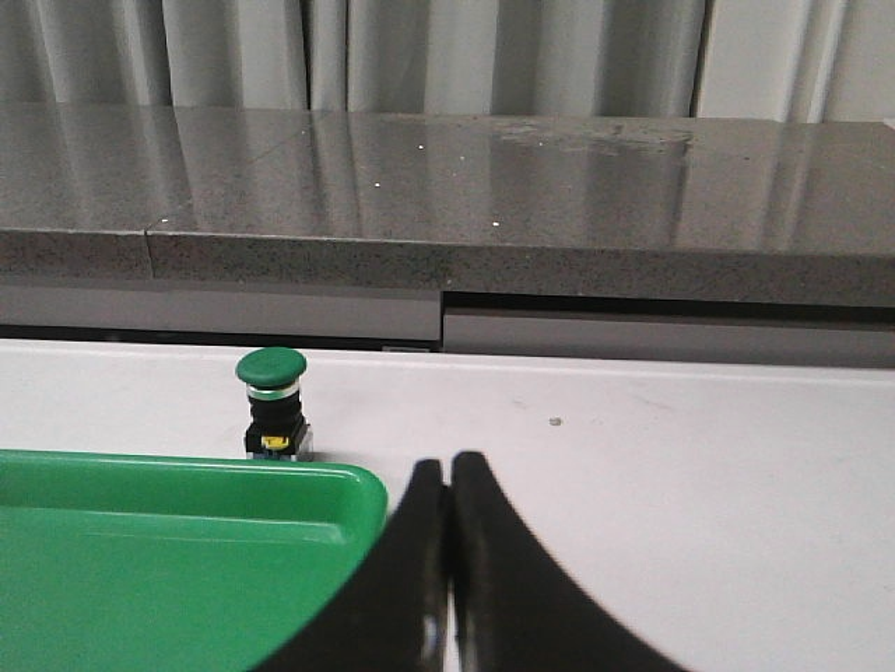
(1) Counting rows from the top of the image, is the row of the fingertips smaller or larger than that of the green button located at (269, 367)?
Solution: larger
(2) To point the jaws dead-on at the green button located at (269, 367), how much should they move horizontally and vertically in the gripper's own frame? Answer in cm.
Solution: 10.1 cm to the left, 8.8 cm down
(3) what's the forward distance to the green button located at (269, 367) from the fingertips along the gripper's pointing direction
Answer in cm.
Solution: 24.9 cm
